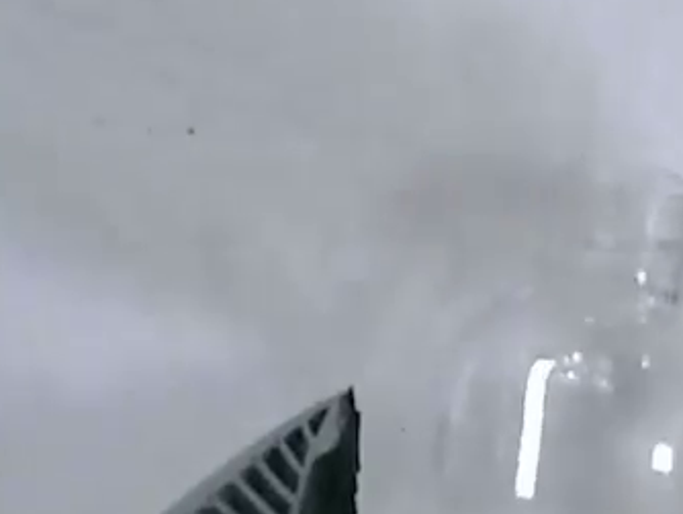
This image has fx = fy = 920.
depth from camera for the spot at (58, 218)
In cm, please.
13.4 centimeters

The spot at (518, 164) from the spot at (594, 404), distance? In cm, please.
3.9 centimeters

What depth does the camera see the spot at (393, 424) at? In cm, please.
14.0 centimeters

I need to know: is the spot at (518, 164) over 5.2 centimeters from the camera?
yes

